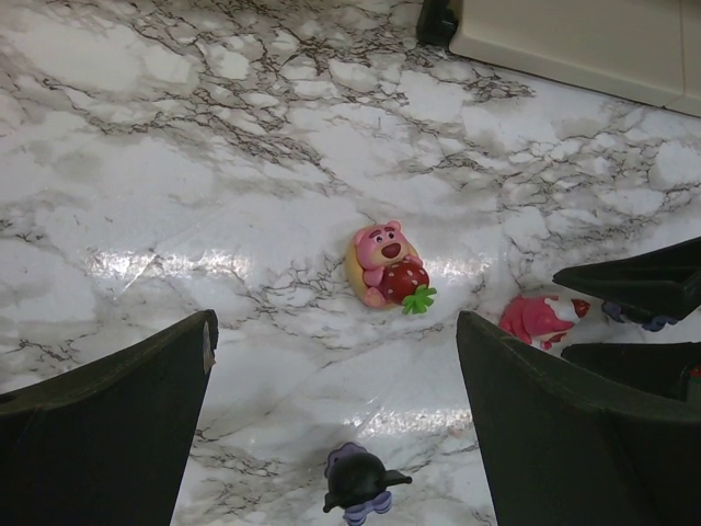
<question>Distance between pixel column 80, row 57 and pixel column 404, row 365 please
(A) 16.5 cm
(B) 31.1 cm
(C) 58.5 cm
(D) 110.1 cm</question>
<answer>(B) 31.1 cm</answer>
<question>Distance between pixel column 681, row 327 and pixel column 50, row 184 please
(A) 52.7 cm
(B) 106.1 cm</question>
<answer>(A) 52.7 cm</answer>
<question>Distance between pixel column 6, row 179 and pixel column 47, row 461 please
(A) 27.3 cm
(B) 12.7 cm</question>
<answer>(A) 27.3 cm</answer>
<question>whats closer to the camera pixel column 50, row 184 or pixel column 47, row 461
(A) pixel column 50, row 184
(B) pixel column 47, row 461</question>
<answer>(B) pixel column 47, row 461</answer>
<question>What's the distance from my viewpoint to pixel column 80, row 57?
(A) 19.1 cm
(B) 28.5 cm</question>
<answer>(B) 28.5 cm</answer>
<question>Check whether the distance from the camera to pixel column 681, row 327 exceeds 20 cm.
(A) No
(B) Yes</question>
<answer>(B) Yes</answer>
